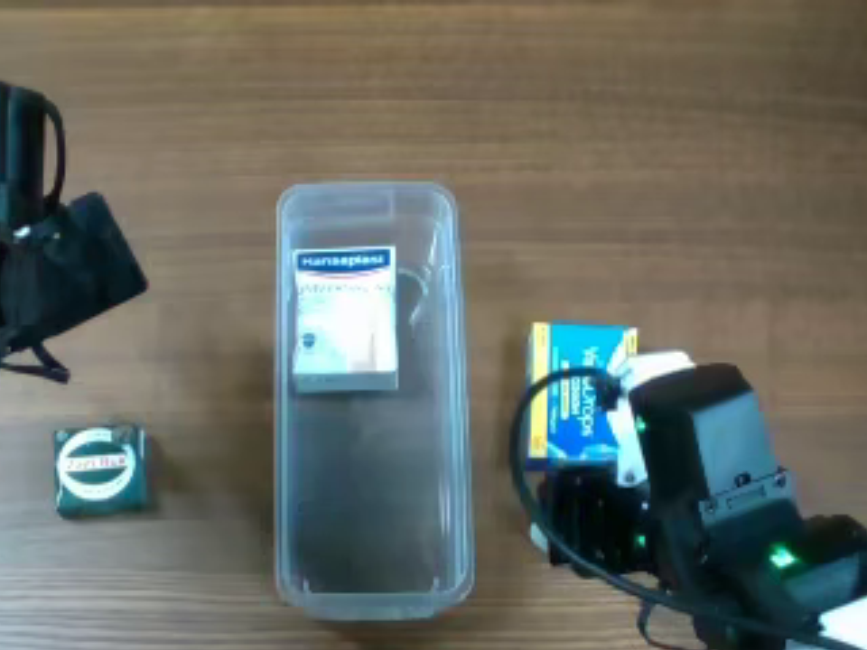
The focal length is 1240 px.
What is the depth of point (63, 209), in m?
0.73
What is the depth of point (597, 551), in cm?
74.2
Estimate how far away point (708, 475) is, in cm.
61.0
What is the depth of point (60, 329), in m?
0.73
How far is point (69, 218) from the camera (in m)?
0.73
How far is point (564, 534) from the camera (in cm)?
75.8
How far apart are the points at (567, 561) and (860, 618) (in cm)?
24.2
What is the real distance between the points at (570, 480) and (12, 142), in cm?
36.6
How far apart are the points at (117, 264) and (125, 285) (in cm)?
1.4
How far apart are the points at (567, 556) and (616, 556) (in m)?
0.03
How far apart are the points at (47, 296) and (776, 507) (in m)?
0.40
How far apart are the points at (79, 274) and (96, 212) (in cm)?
4.8
